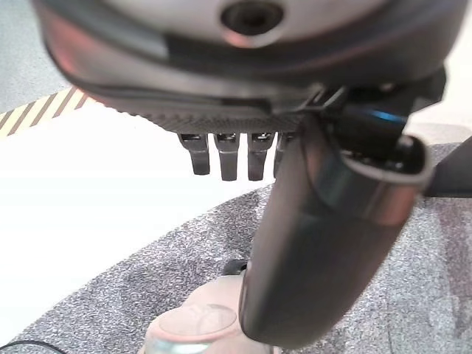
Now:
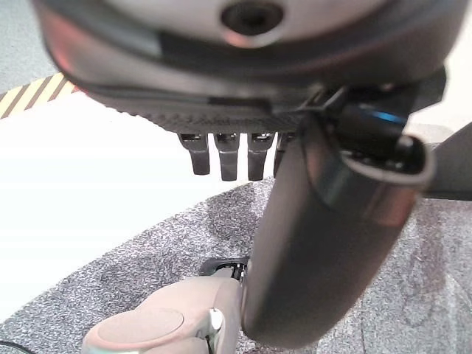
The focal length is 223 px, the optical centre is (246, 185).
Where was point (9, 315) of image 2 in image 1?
[40, 315]
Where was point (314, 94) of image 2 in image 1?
on the gripper
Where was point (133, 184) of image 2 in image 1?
[157, 188]
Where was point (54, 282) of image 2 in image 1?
[83, 283]
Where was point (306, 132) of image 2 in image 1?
on the gripper
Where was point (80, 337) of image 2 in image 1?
[109, 337]
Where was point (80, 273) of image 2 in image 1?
[108, 274]
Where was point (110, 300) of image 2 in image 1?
[137, 300]
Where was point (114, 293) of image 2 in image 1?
[141, 294]
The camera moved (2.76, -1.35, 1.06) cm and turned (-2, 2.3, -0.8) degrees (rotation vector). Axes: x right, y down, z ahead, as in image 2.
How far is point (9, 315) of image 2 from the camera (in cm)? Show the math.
In image 1: (40, 315)
Lens distortion: too large to triangulate
Depth ≈ 42.7 cm
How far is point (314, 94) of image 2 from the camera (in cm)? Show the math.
In image 1: it moves with the camera, so can't triangulate
Depth ≈ 5.9 cm
